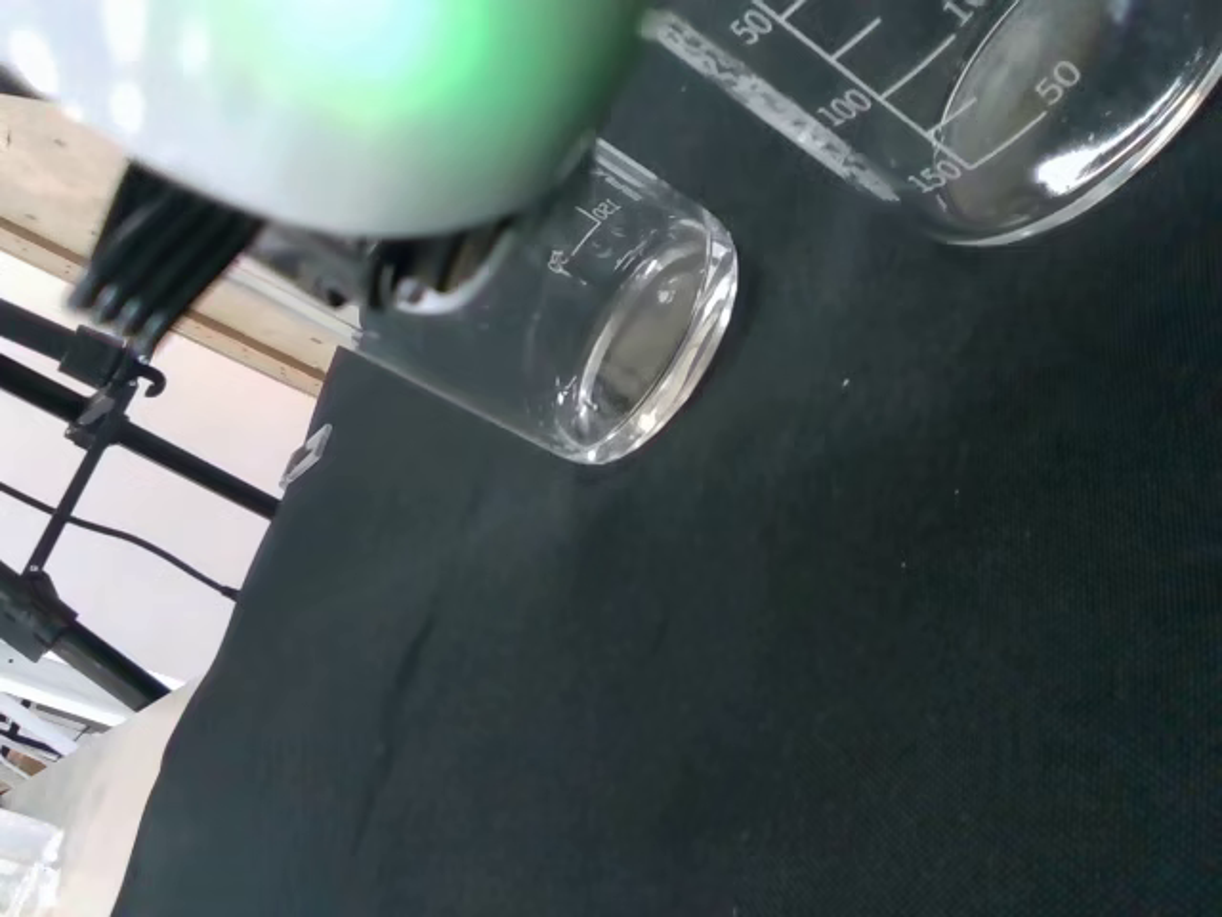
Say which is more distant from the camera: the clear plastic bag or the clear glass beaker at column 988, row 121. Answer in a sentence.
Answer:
Of the clear plastic bag and the clear glass beaker at column 988, row 121, the more remote from the camera is the clear plastic bag.
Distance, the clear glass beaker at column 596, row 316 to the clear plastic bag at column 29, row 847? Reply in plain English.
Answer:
Straight-line distance, the clear glass beaker at column 596, row 316 to the clear plastic bag at column 29, row 847: 53.2 cm.
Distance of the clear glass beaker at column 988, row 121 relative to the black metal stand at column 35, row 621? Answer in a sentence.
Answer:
A straight line from the black metal stand at column 35, row 621 to the clear glass beaker at column 988, row 121 would be 58.2 cm long.
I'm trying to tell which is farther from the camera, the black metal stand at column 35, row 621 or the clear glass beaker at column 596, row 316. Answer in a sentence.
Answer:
Comparing how far the black metal stand at column 35, row 621 and the clear glass beaker at column 596, row 316 are from the camera, the farther is the black metal stand.
